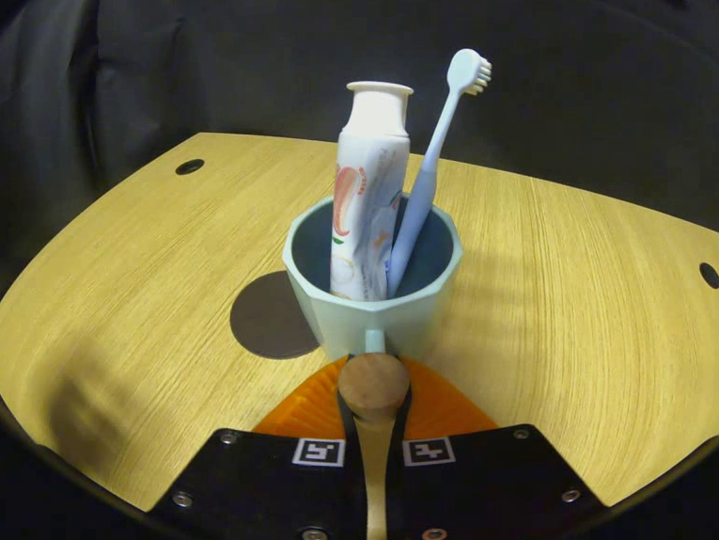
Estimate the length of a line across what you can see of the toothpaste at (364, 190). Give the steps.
Physical span ≈ 2.8 cm
Endpoints: (334, 187), (399, 194)
Span in the image = √((399 − 334)² + (194 − 187)²) = 65 px
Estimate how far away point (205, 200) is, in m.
0.321
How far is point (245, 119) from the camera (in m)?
0.495
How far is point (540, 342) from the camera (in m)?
0.168
